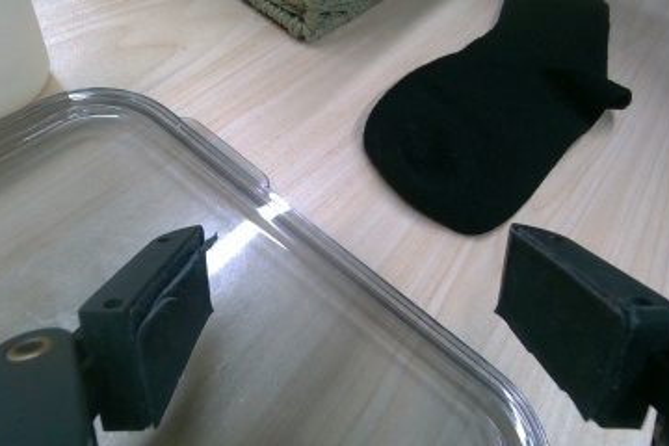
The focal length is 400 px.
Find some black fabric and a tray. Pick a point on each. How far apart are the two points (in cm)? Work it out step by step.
Black fabric: pixel (476, 125), depth ≈ 19.3 cm
Tray: pixel (326, 367), depth ≈ 12.2 cm
Offset across the image ≈ 11.7 cm
Depth offset = 19.3 − 12.2 = 7.1 cm
Total distance = √(offset across the image² + depth offset²) = √(11.7² + 7.1²) = 13.7 cm
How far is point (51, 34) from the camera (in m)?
0.164
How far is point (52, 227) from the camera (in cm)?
12.4
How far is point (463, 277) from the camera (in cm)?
15.1
